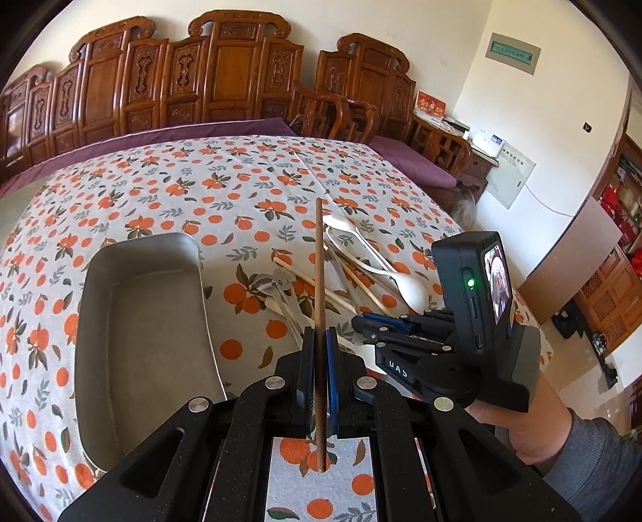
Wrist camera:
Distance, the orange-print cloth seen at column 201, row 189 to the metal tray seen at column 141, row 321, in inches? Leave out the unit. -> 10.1
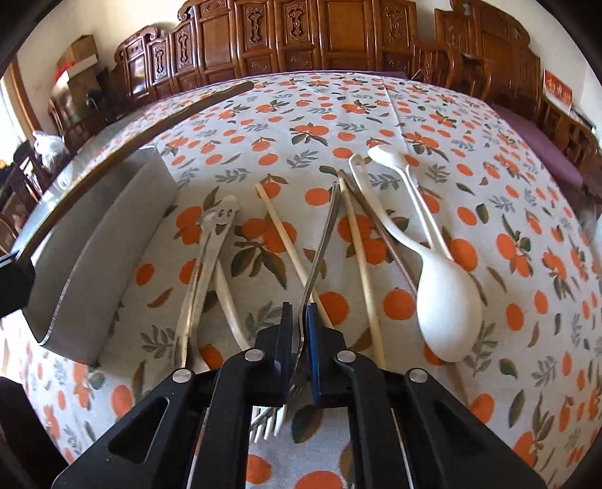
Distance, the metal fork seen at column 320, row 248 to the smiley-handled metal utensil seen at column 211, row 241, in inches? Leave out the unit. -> 3.1
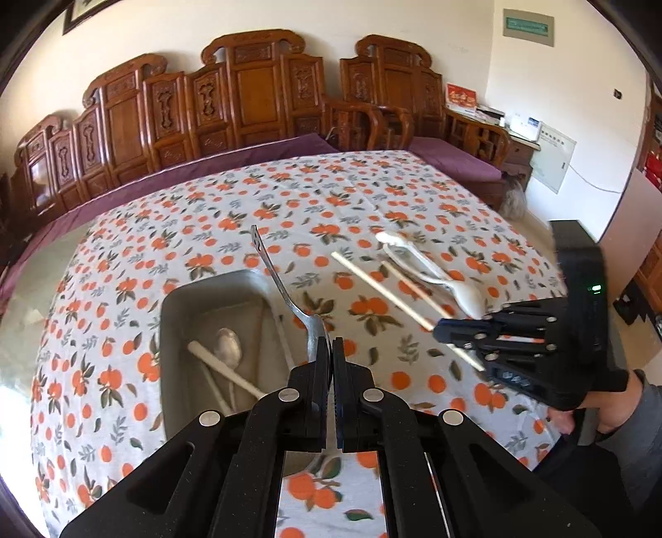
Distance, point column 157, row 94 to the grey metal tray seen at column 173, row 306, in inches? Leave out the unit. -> 49.9
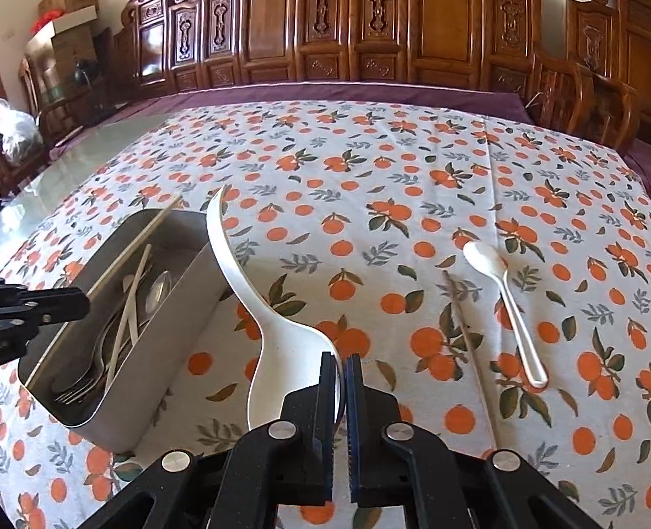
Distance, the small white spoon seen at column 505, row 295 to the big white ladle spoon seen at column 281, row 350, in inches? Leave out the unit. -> 7.7
